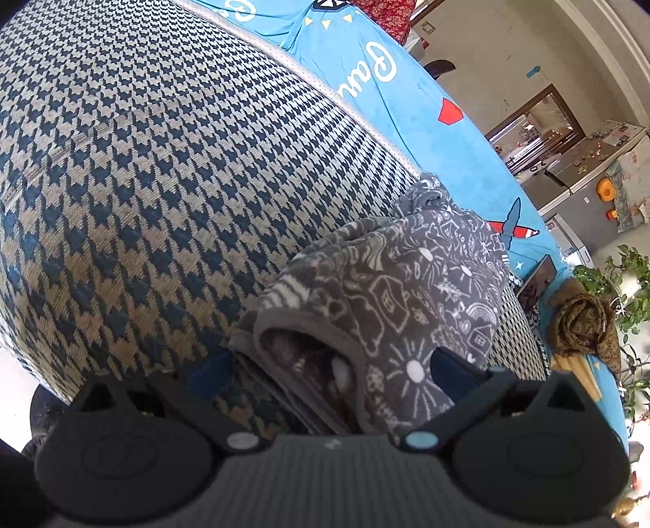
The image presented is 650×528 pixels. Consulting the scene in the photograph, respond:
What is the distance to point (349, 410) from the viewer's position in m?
0.133

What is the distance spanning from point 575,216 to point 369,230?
7.305 ft

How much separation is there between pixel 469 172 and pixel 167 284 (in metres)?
0.618

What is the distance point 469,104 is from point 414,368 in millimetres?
4120

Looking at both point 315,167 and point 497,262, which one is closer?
point 315,167

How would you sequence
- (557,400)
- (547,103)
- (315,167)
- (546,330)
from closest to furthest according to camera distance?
(557,400) < (315,167) < (546,330) < (547,103)

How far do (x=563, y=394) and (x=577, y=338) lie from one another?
0.655 meters

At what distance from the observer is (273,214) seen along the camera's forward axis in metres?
0.237

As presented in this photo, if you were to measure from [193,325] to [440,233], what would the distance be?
10.72 inches

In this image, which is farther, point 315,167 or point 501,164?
point 501,164

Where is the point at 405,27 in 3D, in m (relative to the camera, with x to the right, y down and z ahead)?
(0.349, -1.202, 1.028)

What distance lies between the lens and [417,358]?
0.675ft

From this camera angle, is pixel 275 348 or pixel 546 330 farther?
pixel 546 330

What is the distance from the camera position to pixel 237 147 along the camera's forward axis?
25.3 centimetres

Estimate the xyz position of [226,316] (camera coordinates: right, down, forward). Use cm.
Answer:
(-6.0, 2.1, 16.6)

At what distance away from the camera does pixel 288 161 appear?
30.1 cm

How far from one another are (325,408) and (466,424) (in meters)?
0.077

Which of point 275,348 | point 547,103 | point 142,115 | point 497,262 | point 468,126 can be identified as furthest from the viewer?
point 547,103

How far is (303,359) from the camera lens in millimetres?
132

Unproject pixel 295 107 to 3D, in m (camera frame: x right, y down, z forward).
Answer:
(-0.050, -0.241, 0.371)

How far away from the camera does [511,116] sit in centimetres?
303.3

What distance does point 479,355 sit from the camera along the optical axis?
285 millimetres

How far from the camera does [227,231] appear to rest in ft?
0.640
